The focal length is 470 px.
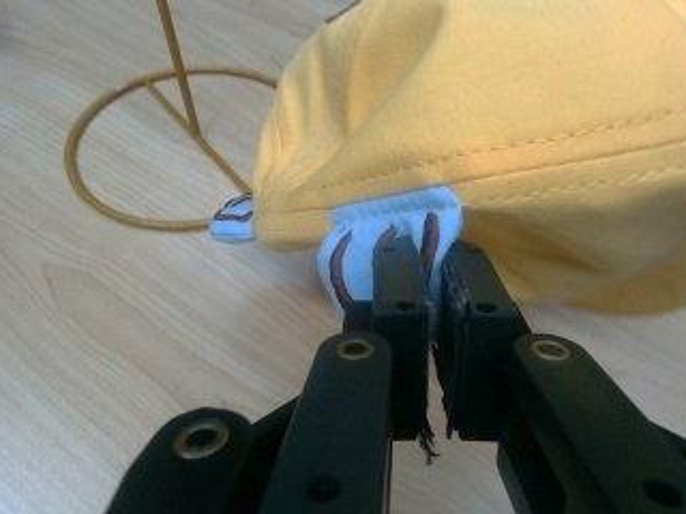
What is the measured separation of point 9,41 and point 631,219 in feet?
1.48

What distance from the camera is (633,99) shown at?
0.11m

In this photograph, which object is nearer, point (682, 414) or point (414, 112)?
point (414, 112)

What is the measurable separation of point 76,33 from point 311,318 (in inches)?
12.81

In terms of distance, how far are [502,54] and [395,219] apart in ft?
0.15

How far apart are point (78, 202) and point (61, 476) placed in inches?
6.08

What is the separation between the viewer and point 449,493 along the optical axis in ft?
0.64

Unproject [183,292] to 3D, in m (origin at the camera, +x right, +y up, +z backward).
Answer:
(-0.083, -0.018, -0.250)

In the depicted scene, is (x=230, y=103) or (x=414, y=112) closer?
(x=414, y=112)

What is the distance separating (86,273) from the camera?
256 mm

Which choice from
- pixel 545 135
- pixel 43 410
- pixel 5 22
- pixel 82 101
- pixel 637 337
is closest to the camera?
pixel 545 135

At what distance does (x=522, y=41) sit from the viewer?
0.10 m

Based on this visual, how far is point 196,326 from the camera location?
0.24 metres

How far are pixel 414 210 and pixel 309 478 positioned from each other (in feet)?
0.24

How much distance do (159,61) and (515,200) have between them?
1.161 feet

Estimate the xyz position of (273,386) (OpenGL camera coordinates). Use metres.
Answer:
(-0.032, -0.061, -0.222)

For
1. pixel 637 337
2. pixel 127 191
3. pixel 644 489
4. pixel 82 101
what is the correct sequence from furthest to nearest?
pixel 82 101, pixel 127 191, pixel 637 337, pixel 644 489

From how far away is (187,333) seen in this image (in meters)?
0.24

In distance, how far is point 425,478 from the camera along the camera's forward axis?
0.20 m

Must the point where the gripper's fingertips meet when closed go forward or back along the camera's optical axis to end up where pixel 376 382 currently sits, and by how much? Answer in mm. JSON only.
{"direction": "back", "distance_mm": 46}

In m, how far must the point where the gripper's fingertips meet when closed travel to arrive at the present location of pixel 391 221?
0.02

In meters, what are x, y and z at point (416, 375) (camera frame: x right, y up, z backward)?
(0.013, -0.021, -0.080)

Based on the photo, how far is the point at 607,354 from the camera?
23.4 cm

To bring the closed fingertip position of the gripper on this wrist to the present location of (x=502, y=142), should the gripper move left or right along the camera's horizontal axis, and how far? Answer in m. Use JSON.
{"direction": "right", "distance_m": 0.020}

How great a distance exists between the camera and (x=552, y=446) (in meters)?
0.06

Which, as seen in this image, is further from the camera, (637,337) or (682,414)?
(637,337)

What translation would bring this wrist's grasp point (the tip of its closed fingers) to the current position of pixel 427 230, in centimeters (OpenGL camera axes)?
(0.2, 1.3, 0.4)
